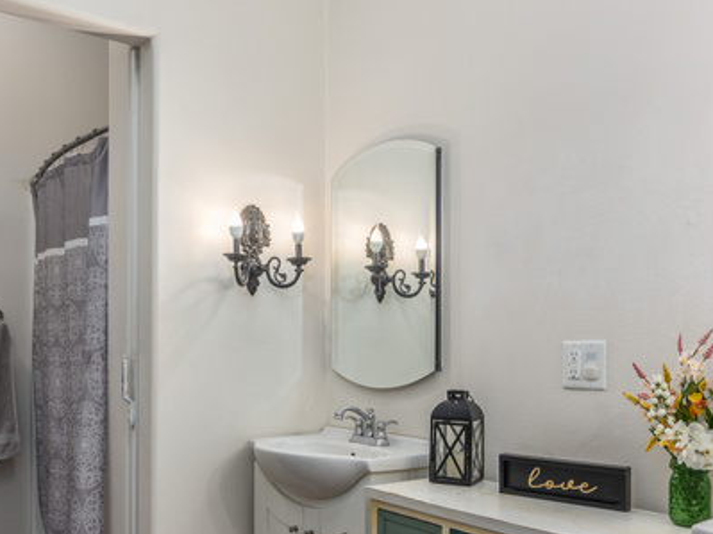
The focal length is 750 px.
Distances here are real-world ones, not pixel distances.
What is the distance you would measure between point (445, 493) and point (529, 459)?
225 millimetres

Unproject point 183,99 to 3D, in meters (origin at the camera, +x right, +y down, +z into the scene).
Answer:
(-0.55, -0.52, 2.43)

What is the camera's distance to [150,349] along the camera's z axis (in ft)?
7.56

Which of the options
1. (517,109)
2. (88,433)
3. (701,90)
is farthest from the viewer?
(88,433)

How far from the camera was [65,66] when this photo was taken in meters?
3.68

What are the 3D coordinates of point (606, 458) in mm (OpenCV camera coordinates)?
(618, 483, 1840)

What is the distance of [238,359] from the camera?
2464 mm

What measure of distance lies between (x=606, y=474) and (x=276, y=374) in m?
1.21

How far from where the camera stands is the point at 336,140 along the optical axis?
2757 mm

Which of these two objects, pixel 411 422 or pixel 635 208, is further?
pixel 411 422

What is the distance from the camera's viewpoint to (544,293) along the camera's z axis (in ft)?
6.65

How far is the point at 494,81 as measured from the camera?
7.31ft

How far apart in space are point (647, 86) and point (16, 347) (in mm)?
2945

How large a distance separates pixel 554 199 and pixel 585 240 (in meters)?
0.15

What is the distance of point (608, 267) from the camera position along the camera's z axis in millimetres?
1885

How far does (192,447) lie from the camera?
2.33 m

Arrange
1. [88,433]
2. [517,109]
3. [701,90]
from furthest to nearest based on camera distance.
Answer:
[88,433]
[517,109]
[701,90]

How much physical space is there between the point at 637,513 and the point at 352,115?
1618mm

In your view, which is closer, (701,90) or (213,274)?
(701,90)

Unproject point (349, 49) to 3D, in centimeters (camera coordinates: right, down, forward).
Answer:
(-3, -75, 274)

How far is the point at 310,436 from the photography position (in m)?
2.55

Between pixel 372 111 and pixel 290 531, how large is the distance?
141 centimetres

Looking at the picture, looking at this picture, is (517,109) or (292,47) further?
(292,47)
